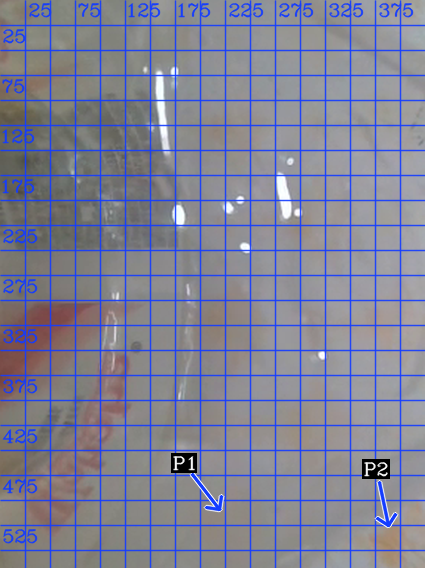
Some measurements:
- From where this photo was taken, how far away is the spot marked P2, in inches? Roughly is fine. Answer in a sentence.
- Relative to the camera, the spot marked P2 sits at a depth of 14 in.
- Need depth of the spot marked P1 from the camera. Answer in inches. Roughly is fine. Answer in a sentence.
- In camera coordinates, the spot marked P1 has a depth of 15 in.
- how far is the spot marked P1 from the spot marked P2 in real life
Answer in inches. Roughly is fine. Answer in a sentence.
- The direct distance between the spot marked P2 and the spot marked P1 works out to 4 in.
